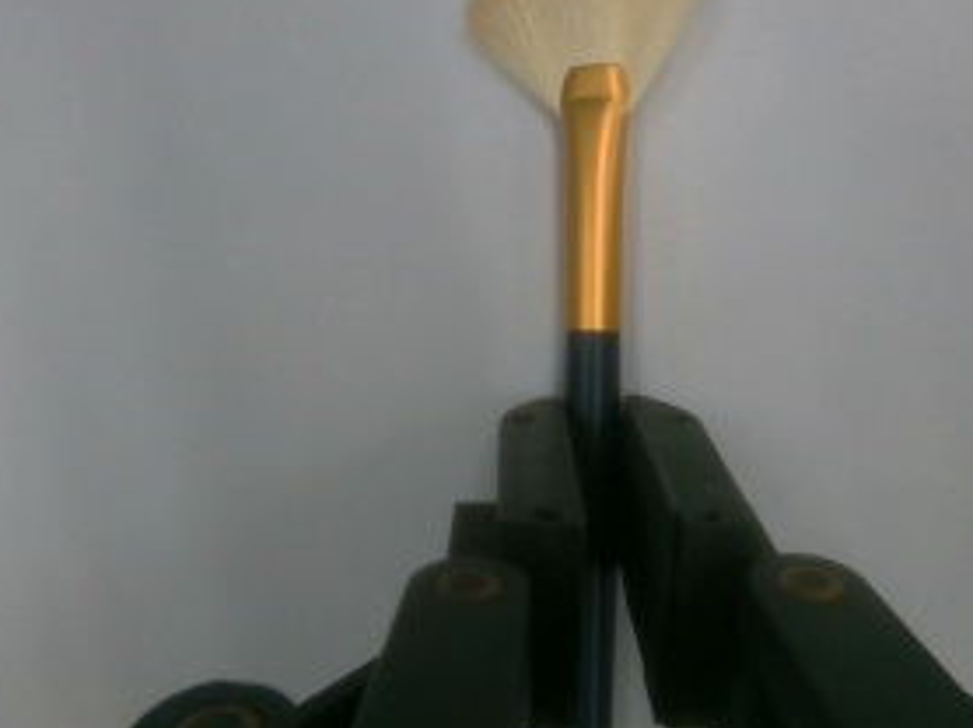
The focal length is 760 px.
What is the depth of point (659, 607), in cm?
7.3
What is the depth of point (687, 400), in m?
0.112
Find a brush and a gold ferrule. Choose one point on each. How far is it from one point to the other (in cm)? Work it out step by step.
Brush: pixel (579, 43), depth ≈ 10.3 cm
Gold ferrule: pixel (596, 89), depth ≈ 9.6 cm
Gap in the image plane ≈ 0.9 cm
Depth gap = 10.3 - 9.6 = 0.7 cm
Straight-line distance = sqrt(gap in the image plane^2 + depth gap^2) = sqrt(0.9^2 + 0.7^2) = 1.1 cm
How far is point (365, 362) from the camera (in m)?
0.112
